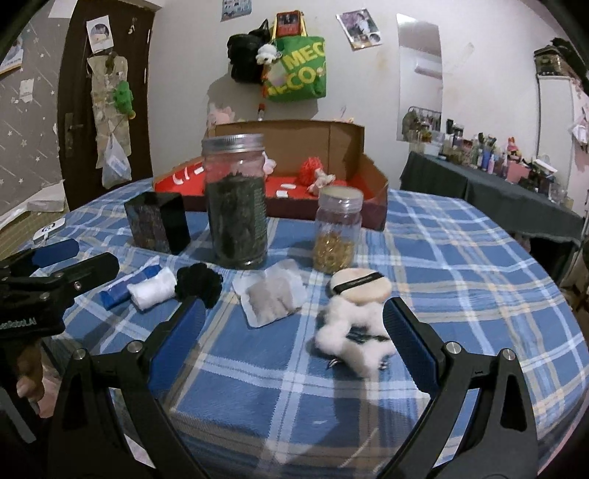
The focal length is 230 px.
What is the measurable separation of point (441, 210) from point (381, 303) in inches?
13.21

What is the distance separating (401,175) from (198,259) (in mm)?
1367

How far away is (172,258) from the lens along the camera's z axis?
219 mm

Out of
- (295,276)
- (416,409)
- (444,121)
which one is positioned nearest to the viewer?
(416,409)

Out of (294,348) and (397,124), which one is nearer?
(294,348)

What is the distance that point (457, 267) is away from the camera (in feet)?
0.706

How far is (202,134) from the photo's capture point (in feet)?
4.450

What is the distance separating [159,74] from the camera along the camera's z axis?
3.805 ft

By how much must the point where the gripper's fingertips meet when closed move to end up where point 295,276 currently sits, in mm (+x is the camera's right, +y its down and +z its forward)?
(2, 0, 68)

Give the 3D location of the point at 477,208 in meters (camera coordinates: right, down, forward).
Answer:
(0.670, -0.096, 0.620)

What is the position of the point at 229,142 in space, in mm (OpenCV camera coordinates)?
(-49, -73, 163)

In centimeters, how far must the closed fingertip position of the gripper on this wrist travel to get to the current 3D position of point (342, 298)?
5.2

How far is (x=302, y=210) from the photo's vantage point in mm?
295

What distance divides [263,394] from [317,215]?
0.154 m

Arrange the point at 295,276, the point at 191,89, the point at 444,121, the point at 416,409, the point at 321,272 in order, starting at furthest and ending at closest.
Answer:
1. the point at 191,89
2. the point at 444,121
3. the point at 321,272
4. the point at 295,276
5. the point at 416,409

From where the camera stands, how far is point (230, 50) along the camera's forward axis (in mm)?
875

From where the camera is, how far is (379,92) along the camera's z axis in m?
1.073

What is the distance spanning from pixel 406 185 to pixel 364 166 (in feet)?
3.258

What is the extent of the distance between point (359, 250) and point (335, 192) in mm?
86

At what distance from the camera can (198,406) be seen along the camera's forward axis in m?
0.096

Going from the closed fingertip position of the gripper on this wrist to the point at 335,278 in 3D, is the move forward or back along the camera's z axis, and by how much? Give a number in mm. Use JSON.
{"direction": "forward", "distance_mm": 66}

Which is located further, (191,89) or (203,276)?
(191,89)

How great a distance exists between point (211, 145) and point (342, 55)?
133.1 cm

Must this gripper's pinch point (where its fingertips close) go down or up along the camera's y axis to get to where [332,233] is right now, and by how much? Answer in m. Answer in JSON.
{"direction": "up", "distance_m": 0.038}

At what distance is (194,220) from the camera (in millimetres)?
304

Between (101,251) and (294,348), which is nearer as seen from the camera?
(294,348)

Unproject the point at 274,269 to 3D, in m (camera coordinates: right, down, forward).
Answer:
(-0.016, 0.031, 0.201)
